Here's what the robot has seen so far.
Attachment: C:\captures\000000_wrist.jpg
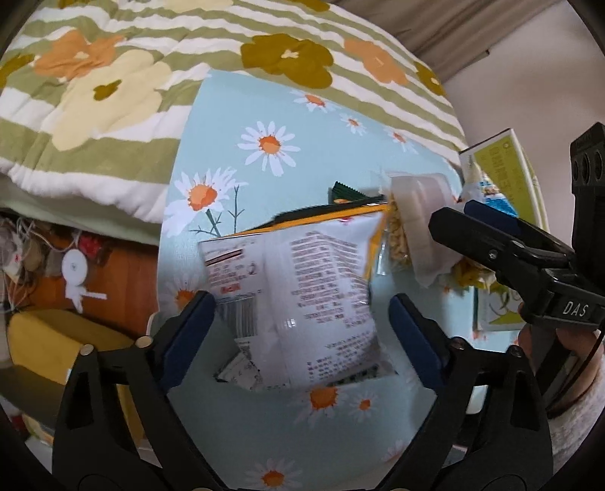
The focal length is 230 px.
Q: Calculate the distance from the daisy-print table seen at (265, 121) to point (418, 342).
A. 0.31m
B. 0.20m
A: B
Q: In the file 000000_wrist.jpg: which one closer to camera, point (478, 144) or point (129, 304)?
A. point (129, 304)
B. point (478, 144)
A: B
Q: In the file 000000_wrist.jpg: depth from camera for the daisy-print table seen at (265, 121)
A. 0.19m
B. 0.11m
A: A
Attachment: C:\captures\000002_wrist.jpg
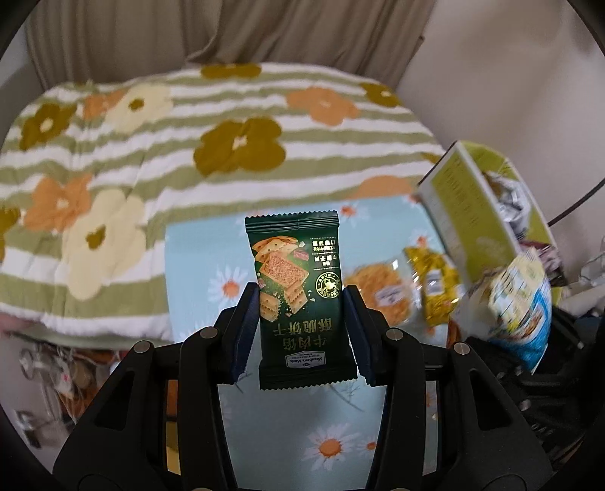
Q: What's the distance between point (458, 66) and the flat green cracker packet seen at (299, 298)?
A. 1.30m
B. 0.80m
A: A
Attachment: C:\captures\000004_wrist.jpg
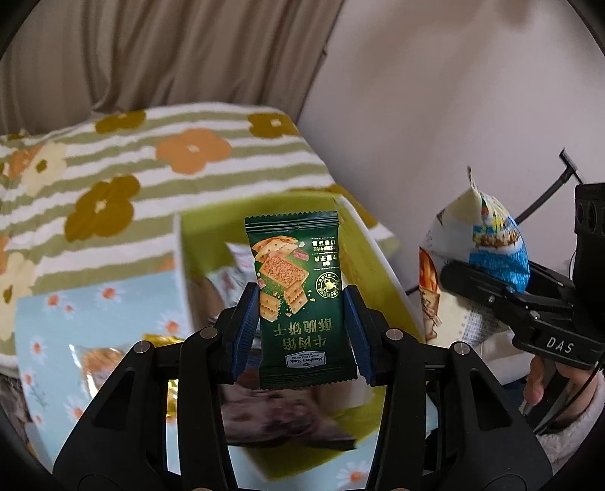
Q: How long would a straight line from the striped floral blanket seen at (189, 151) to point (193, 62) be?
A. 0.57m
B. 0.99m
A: A
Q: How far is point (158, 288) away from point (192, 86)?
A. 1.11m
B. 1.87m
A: A
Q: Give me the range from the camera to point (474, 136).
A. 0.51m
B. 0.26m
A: A
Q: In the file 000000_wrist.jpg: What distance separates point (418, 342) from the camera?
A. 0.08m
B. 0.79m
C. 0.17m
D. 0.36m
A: A
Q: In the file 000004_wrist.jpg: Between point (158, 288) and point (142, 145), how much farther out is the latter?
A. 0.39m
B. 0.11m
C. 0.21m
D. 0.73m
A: A
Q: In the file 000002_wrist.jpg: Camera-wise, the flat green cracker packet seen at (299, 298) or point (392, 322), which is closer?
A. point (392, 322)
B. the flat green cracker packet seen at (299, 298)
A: B
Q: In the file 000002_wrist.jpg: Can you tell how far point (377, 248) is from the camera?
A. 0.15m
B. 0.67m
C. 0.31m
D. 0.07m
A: C
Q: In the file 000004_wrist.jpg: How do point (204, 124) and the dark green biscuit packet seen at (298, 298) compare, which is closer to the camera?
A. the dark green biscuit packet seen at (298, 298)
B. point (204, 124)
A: A
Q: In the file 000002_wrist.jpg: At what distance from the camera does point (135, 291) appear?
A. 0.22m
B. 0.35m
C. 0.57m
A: B
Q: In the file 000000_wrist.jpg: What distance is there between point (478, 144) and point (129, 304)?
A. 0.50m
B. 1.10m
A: B
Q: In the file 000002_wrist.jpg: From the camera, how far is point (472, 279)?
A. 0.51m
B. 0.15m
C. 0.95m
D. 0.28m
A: D
